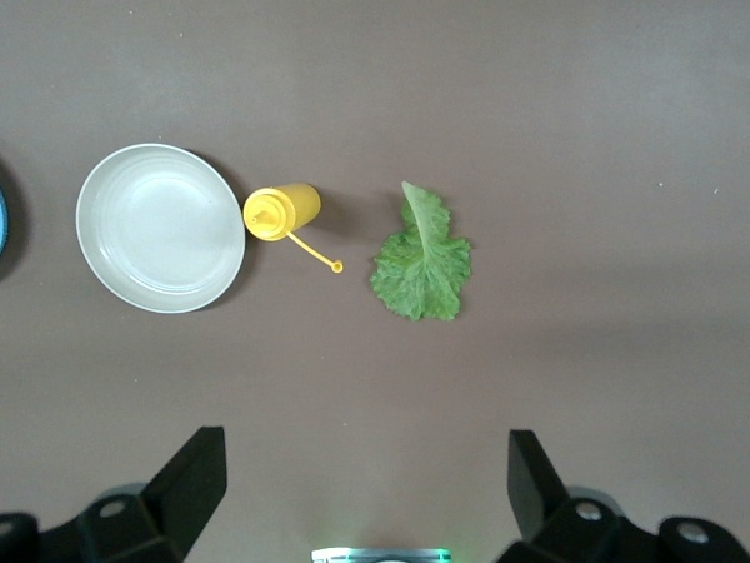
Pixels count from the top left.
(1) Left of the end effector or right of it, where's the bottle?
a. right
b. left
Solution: b. left
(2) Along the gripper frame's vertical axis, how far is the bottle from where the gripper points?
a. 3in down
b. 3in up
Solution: b. 3in up
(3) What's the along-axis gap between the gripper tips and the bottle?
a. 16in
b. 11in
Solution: b. 11in
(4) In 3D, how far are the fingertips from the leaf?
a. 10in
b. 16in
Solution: b. 16in
